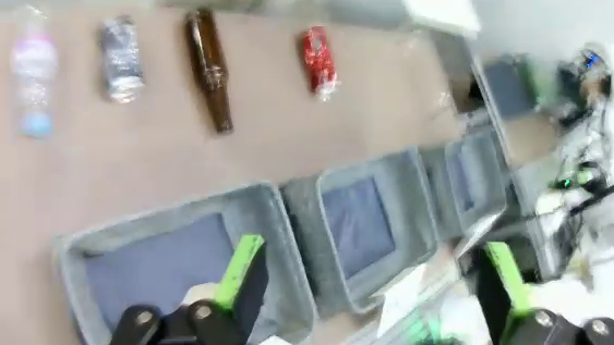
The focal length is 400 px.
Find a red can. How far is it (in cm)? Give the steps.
Position in the image: (320, 65)
Edges: (310, 28), (327, 98)
Span in pixels = sqrt((327 - 310)^2 + (98 - 28)^2) = 72 px
True span ≈ 14.3 cm
Depth = focal length * true span / span in pixels = 400 * 14.3 / 72 = 79.4 cm
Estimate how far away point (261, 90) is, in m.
0.68
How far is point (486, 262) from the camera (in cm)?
12.6
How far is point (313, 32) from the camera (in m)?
0.75
